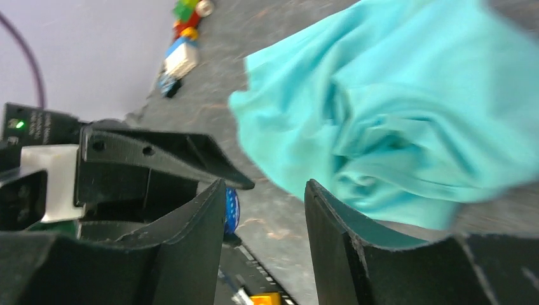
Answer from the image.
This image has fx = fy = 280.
Project the fingertip-to-garment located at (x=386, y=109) vector onto the approach axis: how long is it? Reply in plain English.
10.4 centimeters or so.

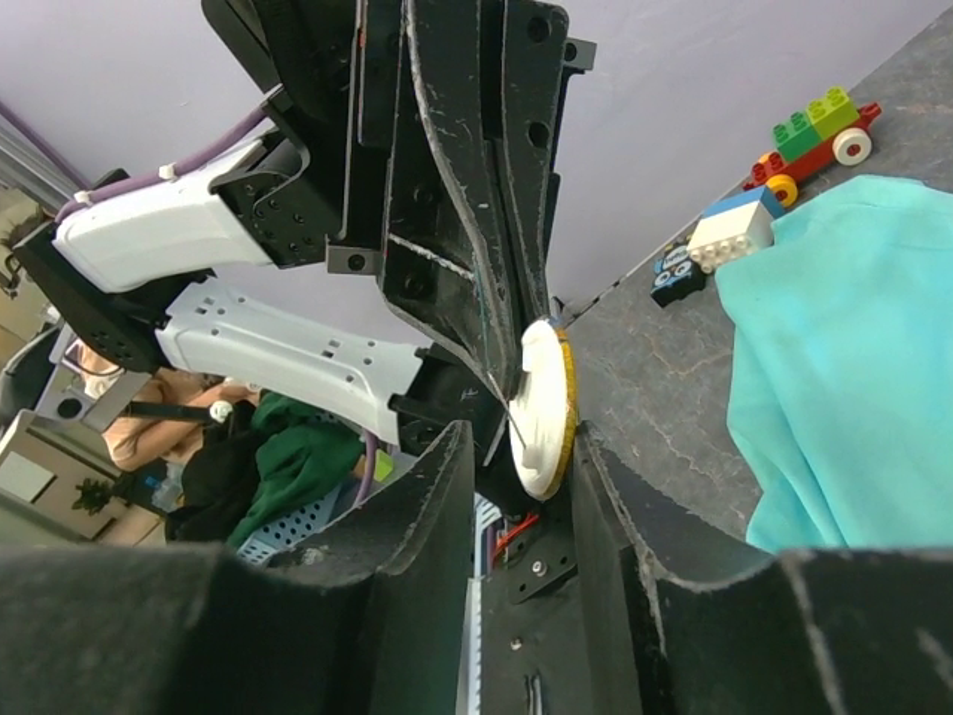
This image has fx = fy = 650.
Project the fingertip-to-cloth located at (x=946, y=405) vector onto the approach axis: how long is it? Reply in plain English.
10.1 centimeters or so.

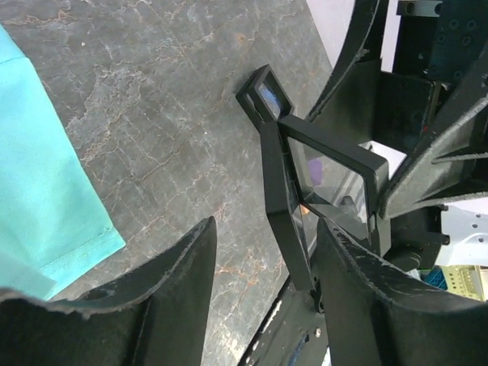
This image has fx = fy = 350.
Project the fingertip-to-cloth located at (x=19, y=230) vector onto the approach axis: how long is it? Reply in plain English.
2.7 centimeters or so.

